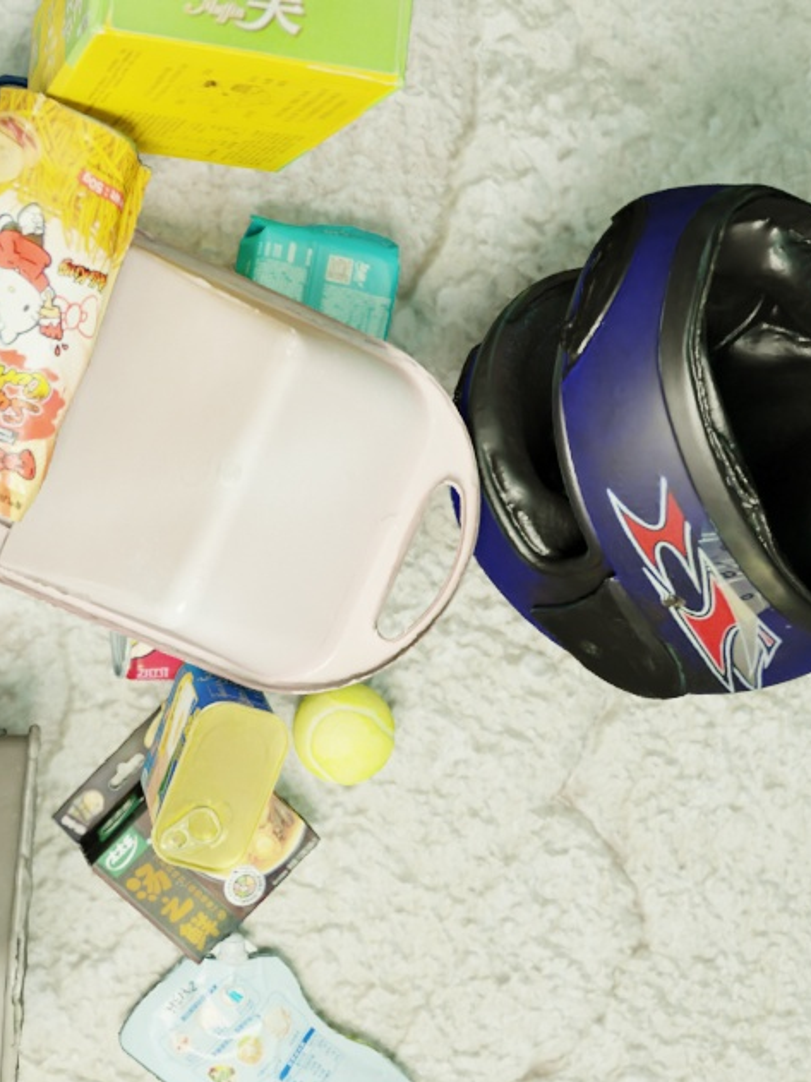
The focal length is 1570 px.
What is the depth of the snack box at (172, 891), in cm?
98.9
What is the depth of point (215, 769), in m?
0.874
